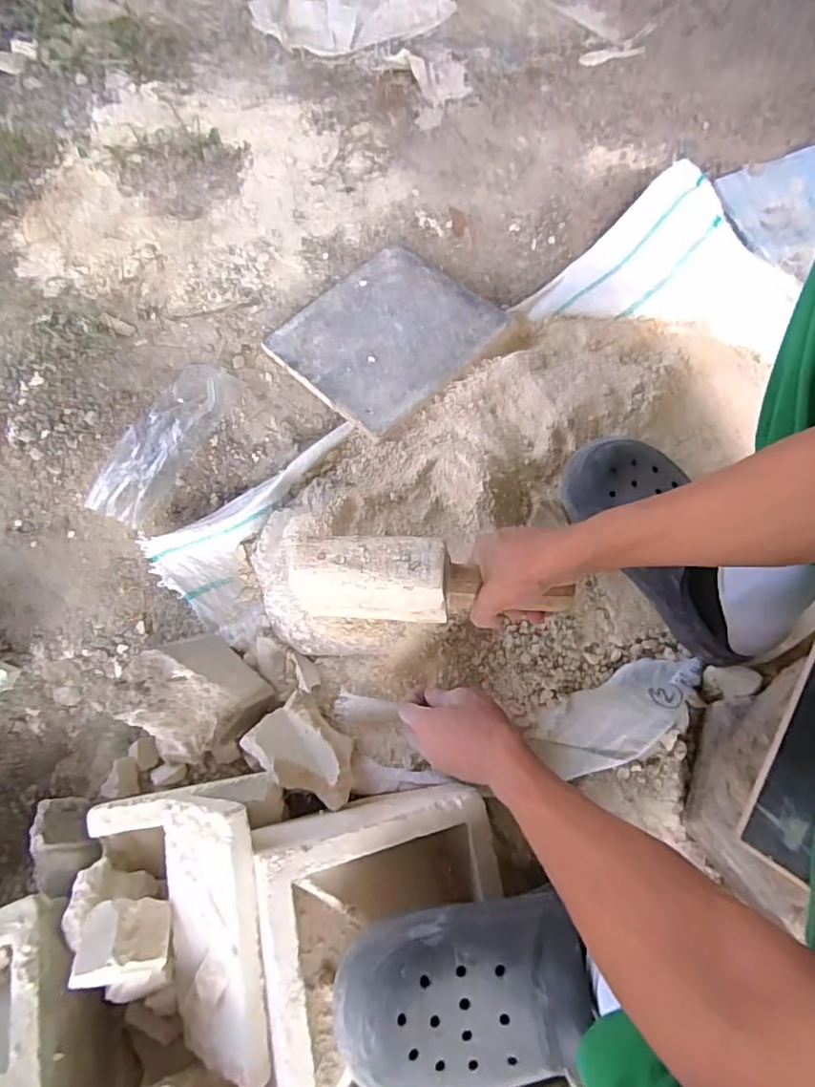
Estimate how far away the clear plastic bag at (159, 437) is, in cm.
73.0
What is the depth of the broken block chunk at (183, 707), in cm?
56.6
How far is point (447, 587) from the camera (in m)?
0.477
